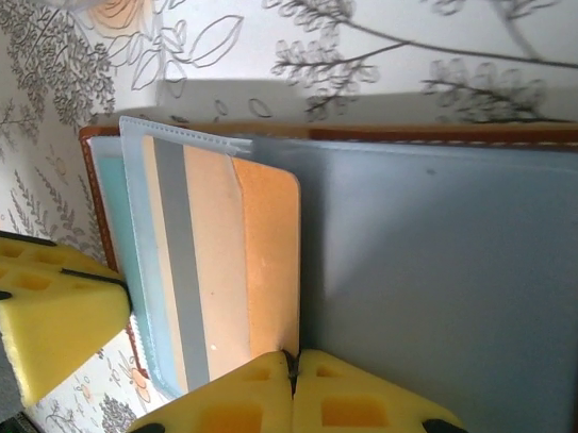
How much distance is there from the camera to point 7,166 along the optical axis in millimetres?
216

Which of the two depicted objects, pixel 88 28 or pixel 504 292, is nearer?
pixel 504 292

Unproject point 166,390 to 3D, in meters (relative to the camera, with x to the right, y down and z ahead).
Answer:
(-0.043, 0.061, 0.145)

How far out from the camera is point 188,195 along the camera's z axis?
10.0 cm

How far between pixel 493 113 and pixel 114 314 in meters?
0.131

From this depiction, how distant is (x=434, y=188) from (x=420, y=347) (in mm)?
28

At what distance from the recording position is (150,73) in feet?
0.392

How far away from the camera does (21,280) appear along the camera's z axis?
0.130m

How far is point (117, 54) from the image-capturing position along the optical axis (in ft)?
0.416

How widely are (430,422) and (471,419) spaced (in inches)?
0.48

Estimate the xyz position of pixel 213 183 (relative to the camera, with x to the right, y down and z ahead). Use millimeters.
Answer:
(-17, -7, 93)

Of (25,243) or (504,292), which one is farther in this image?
(25,243)

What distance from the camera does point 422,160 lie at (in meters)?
0.064

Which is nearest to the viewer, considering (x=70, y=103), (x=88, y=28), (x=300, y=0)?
(x=300, y=0)

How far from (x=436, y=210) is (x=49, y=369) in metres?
0.123

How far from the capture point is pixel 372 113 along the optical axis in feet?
0.264

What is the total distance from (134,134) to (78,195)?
0.257 feet

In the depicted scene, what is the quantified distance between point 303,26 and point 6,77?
0.544 ft

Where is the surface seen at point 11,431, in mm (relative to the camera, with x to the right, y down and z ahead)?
(-249, 193, 368)

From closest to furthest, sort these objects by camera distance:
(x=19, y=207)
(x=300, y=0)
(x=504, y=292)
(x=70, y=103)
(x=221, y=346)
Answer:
(x=504, y=292), (x=300, y=0), (x=221, y=346), (x=70, y=103), (x=19, y=207)

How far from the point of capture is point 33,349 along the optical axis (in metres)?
0.120

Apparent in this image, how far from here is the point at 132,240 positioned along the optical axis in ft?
0.432

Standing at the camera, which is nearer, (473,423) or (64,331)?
(473,423)
